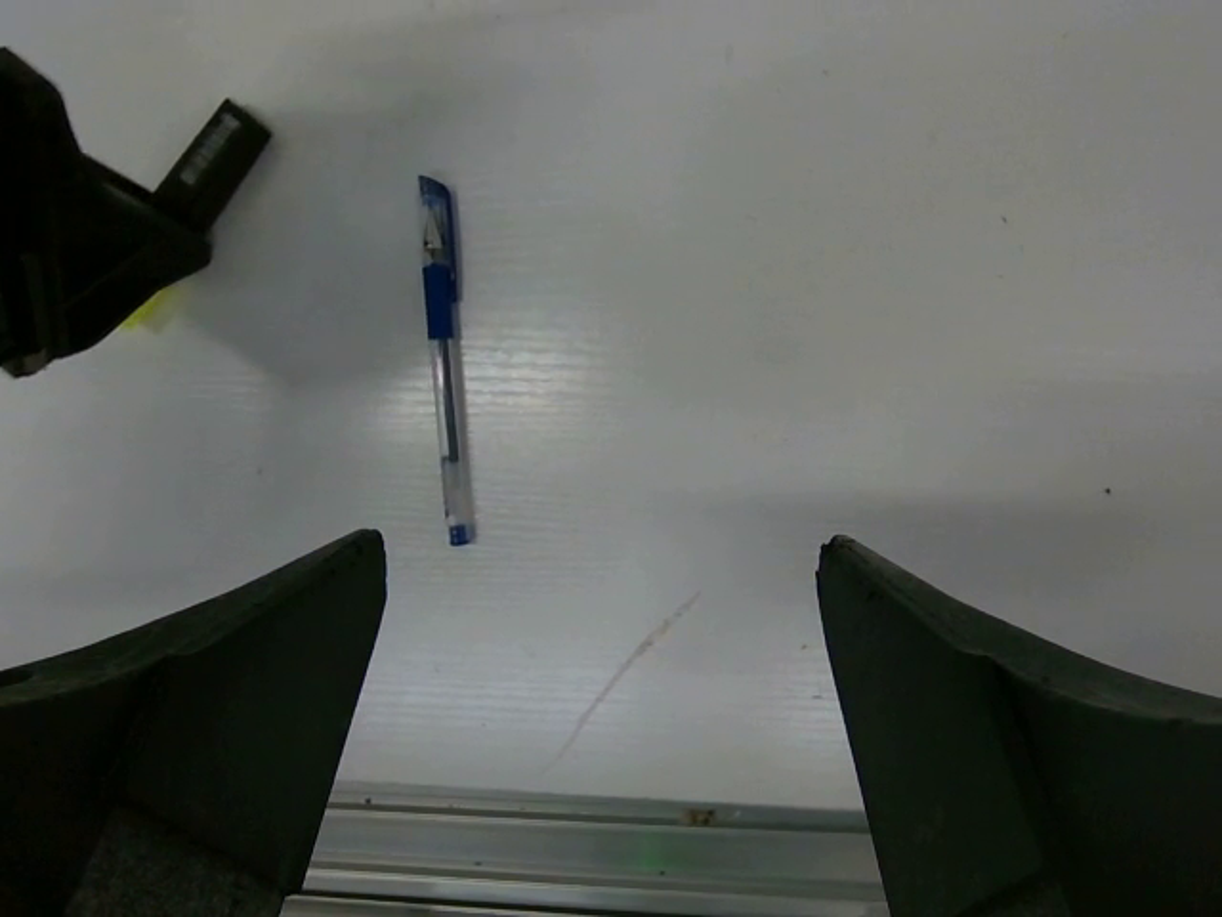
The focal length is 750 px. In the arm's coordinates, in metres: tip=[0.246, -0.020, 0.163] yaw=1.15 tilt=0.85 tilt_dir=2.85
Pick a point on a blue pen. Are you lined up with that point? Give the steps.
Blue pen: pixel (434, 195)
Going straight down, the gripper lands at: (672, 489)
Error right in the image ≈ -0.093 m
Error up in the image ≈ 0.116 m
Image right, in the arm's axes = (cos(yaw), sin(yaw)) = (cos(1.15), sin(1.15)) = (0.408, 0.913)
Image up, in the arm's axes = (-sin(yaw), cos(yaw)) = (-0.913, 0.408)
Move = error right × image right + error up × image up = -0.093 × (0.408, 0.913) + 0.116 × (-0.913, 0.408) = (-0.144, -0.038) m
Goal = tip + move = (0.246, -0.020) + (-0.144, -0.038) = (0.102, -0.058) m
Distance to move = √((-0.144)² + (-0.038)²) = 0.149 m
Lined up (within 0.02 m)? 0.149 ≥ 0.02, so no
